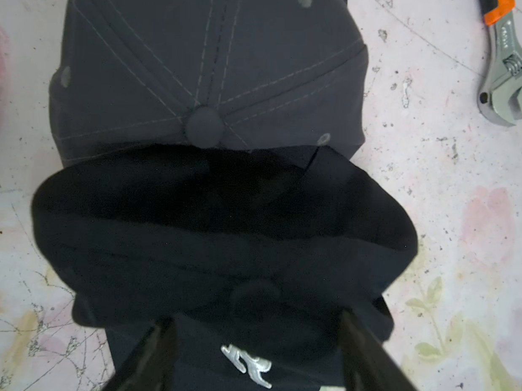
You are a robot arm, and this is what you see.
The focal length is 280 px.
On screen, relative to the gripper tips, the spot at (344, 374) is lower.
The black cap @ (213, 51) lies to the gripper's left.
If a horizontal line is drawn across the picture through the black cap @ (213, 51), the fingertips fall below it.
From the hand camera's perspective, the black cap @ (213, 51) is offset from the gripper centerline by 77 mm up.
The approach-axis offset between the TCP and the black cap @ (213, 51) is 53 mm.
